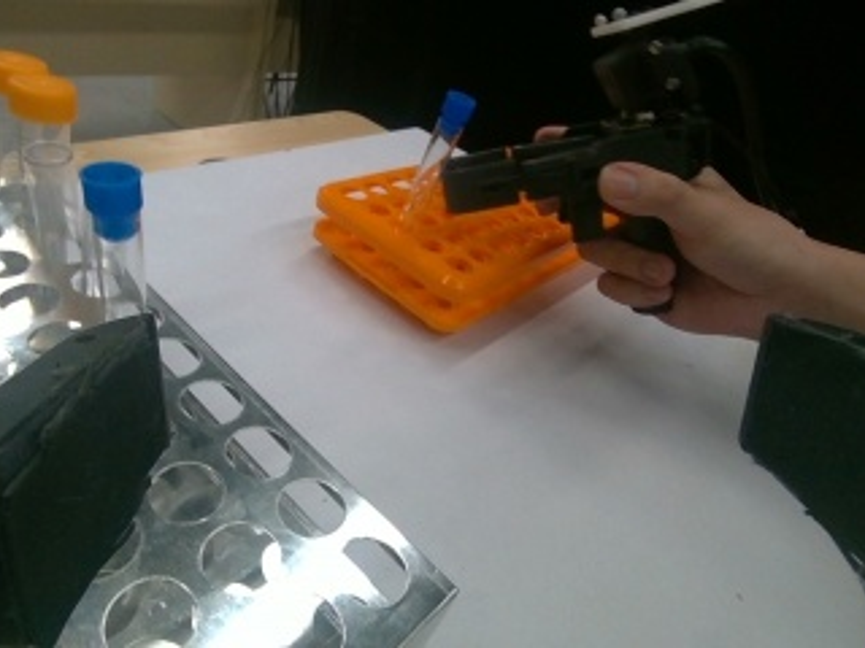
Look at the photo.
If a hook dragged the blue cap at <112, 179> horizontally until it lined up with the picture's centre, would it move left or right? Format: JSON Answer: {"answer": "right"}
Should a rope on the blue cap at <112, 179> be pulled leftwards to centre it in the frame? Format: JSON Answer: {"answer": "no"}
